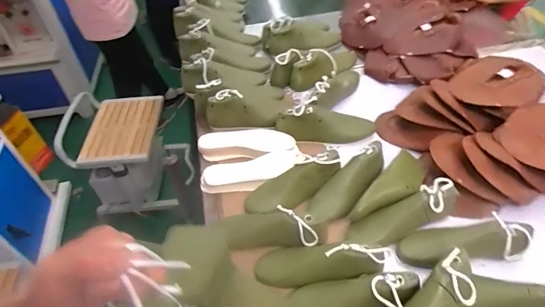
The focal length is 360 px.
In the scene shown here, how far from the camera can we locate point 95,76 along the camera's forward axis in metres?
2.008

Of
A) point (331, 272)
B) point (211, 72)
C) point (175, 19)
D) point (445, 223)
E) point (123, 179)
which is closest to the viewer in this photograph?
point (331, 272)

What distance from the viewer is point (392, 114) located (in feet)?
3.264

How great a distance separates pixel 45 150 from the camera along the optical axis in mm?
1760

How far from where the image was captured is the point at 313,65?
1.092m

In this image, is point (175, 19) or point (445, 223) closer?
point (445, 223)

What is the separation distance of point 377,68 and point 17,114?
62.02 inches

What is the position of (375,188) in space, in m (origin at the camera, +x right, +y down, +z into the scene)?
(0.224, 0.075, 0.790)

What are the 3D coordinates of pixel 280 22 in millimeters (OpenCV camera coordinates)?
(26, -438, 1215)

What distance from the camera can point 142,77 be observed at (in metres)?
2.144

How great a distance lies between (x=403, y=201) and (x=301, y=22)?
0.765 m

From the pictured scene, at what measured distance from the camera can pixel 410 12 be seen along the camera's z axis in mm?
1236

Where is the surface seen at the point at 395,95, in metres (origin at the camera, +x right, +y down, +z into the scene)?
(0.376, -0.176, 1.113)

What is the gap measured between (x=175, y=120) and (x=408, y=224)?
1.603m

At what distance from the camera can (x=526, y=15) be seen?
1627 mm

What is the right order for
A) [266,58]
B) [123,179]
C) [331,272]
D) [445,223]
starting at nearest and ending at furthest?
[331,272] < [445,223] < [266,58] < [123,179]

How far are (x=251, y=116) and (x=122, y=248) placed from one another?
747 mm

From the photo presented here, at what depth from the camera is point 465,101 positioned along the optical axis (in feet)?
2.929

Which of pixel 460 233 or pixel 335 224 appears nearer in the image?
pixel 460 233

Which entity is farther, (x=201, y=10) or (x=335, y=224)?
(x=201, y=10)

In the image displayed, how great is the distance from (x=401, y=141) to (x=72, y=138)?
171.9 cm

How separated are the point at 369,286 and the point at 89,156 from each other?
1231 mm

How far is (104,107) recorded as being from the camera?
1557 millimetres
